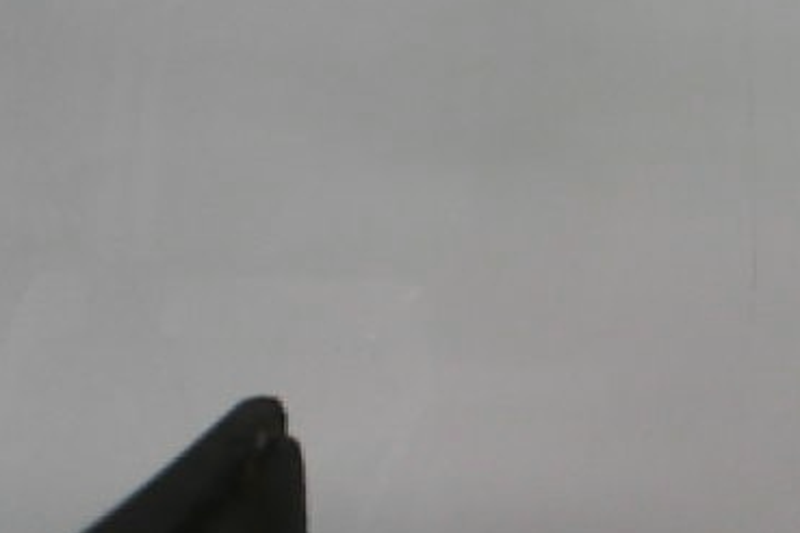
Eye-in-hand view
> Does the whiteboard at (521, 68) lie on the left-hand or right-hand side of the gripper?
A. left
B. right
A.
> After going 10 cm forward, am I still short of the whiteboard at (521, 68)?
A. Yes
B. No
A.
